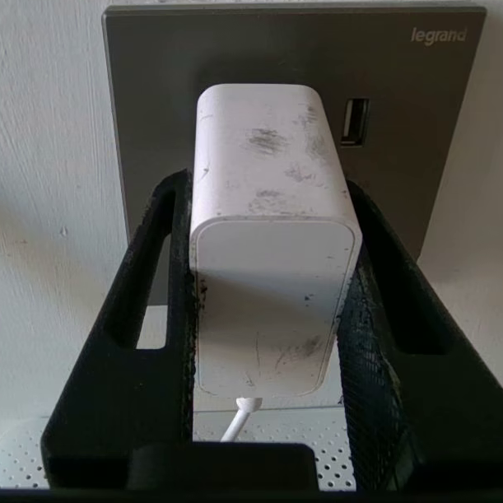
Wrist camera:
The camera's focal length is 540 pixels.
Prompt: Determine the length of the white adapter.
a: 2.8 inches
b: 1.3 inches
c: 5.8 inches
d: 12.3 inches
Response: a

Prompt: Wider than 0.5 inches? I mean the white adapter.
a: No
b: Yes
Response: b

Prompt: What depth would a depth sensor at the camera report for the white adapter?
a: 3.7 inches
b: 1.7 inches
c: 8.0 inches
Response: a

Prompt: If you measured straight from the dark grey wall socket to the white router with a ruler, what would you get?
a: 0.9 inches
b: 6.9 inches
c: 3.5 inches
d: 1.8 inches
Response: b

